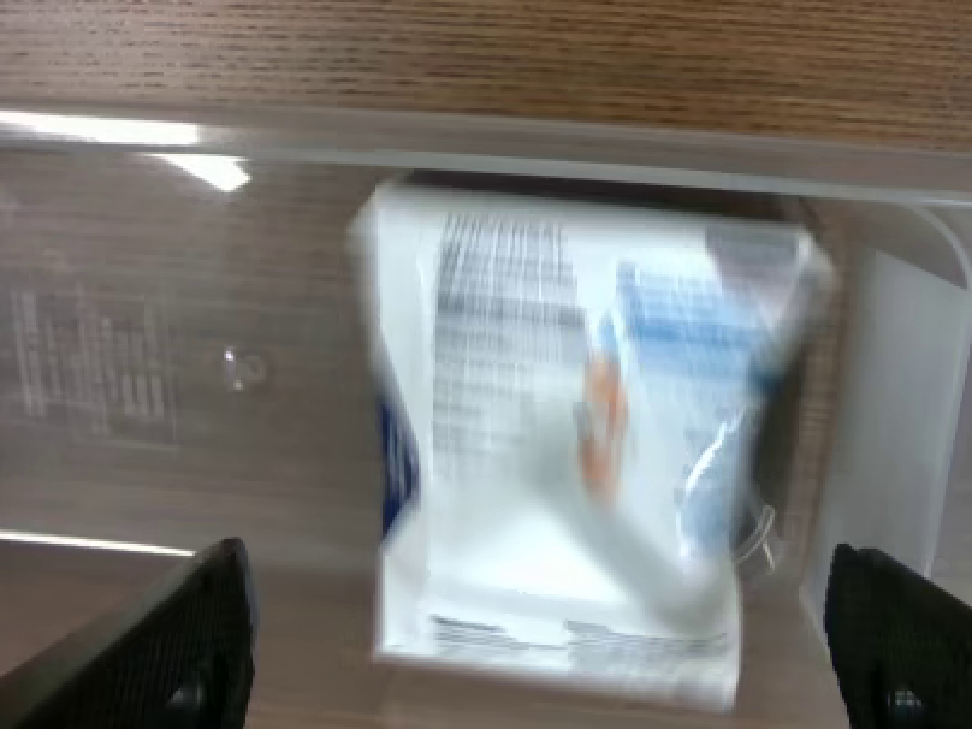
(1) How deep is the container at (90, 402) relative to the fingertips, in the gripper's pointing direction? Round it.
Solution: Roughly 4 inches
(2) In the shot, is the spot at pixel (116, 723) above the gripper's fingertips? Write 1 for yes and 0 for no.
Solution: 0
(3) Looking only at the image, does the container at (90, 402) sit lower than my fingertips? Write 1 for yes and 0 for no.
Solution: 0
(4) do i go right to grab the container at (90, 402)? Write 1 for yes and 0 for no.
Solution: 0
